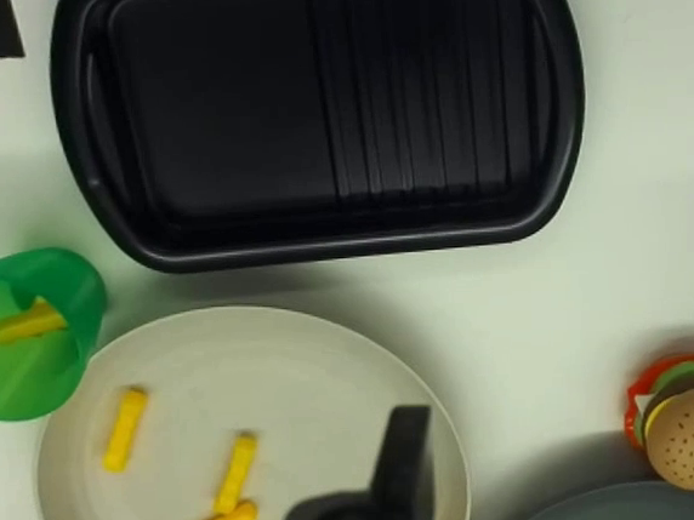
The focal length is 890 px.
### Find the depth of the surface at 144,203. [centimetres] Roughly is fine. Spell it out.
Fifty centimetres.

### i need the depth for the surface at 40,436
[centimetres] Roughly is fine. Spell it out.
Fifty-two centimetres.

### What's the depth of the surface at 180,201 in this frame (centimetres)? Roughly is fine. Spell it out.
Fifty centimetres.

